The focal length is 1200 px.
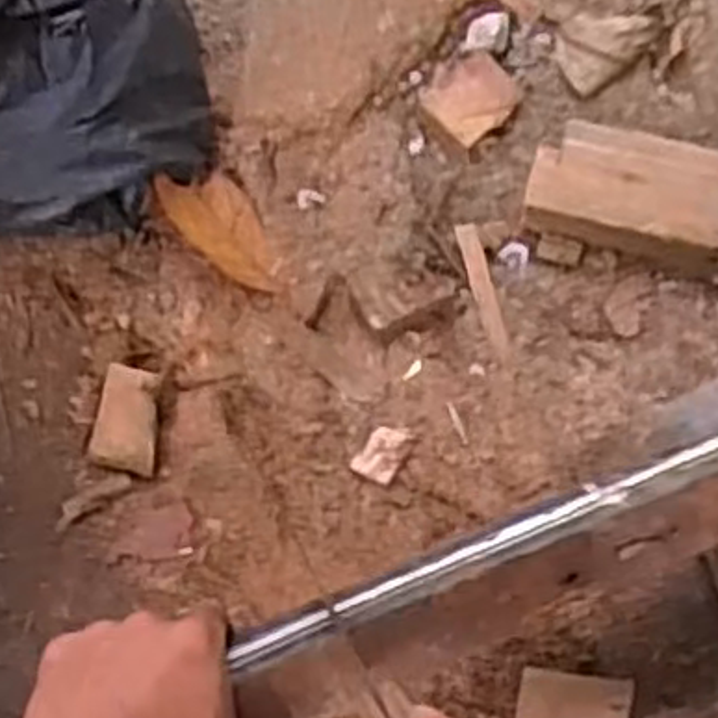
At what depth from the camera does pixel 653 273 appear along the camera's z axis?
0.720 metres

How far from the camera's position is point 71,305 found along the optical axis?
27.89 inches

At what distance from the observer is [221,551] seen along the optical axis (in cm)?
66.6

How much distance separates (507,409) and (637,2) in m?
0.261

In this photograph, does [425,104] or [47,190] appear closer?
[47,190]

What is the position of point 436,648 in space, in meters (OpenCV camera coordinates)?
(0.035, 0.130, 0.533)

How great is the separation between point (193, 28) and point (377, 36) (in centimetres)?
11.0

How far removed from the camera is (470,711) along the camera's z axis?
0.649 metres

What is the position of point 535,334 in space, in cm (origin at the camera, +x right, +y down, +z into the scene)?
(10.2, -1.3, 71.6)

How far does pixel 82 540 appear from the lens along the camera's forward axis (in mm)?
669

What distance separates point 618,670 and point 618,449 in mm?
123

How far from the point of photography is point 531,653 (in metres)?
0.652

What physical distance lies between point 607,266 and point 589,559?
23.3 cm

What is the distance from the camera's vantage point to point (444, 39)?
764mm

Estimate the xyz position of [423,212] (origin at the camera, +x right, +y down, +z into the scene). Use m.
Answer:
(0.038, -0.087, 0.741)

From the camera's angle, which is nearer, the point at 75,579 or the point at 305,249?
the point at 75,579

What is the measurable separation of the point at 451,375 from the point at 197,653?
0.262 metres

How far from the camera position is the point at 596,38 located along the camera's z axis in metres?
0.743

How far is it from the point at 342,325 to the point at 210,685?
10.90 inches

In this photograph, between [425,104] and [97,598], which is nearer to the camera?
[97,598]

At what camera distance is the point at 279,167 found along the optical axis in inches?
29.21
